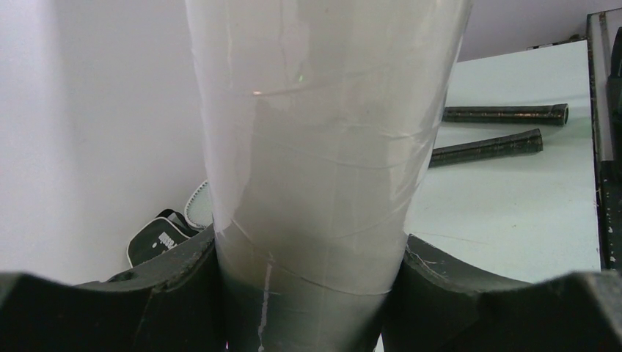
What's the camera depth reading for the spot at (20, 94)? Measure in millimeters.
507
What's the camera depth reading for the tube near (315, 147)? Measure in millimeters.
58
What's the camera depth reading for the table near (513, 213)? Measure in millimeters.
365
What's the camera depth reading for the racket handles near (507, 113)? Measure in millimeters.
456
